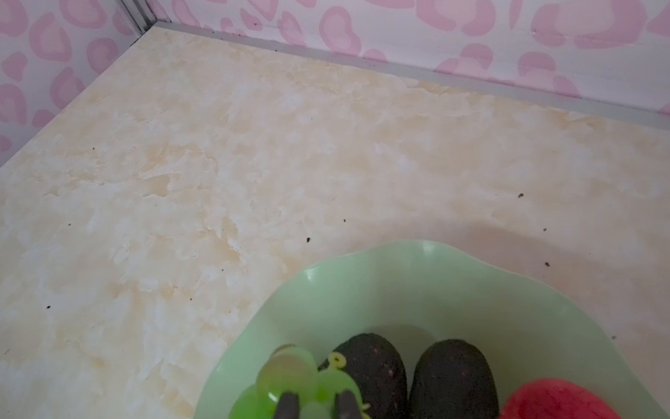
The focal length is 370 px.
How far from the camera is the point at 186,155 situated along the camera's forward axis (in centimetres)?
40.0

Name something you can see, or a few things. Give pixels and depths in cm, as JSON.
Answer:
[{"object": "bowl", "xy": [416, 253], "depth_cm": 21.9}]

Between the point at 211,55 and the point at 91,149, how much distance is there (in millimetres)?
196

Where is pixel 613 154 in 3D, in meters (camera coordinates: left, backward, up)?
(-0.214, -0.297, 0.040)

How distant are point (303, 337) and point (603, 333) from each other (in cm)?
15.3

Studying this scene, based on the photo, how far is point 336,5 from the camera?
1.364 ft

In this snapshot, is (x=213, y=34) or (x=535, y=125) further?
(x=213, y=34)

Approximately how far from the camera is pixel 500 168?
0.31m

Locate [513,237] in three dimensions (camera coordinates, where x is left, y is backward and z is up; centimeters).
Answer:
(-13.0, -27.7, -1.9)

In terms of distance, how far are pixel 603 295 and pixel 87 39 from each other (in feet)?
2.44

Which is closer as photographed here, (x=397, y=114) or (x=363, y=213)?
(x=363, y=213)

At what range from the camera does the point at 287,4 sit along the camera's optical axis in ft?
1.48

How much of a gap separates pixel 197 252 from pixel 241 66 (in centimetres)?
25.1

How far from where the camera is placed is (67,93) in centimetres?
58.0

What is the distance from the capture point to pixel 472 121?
1.122 ft

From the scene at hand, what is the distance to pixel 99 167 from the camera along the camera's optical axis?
422mm

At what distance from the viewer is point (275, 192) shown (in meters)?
0.35

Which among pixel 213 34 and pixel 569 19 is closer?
pixel 569 19
